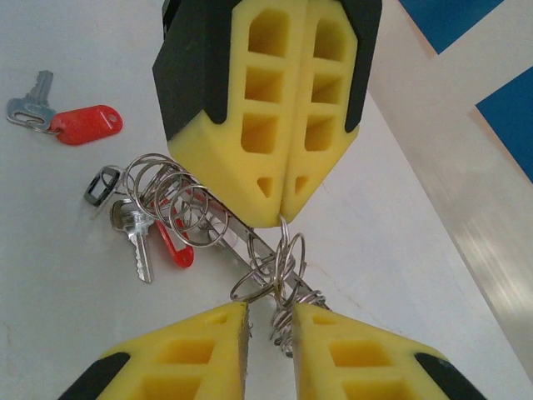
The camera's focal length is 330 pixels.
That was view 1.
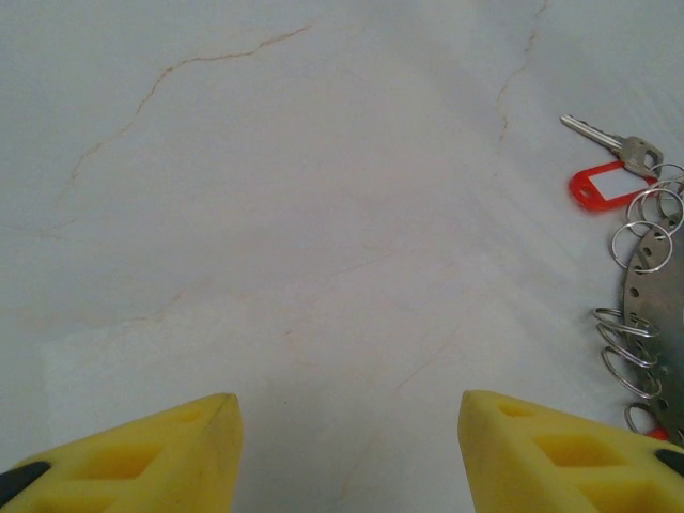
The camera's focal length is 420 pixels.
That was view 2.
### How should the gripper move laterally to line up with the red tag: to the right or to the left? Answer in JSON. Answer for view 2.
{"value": "right"}

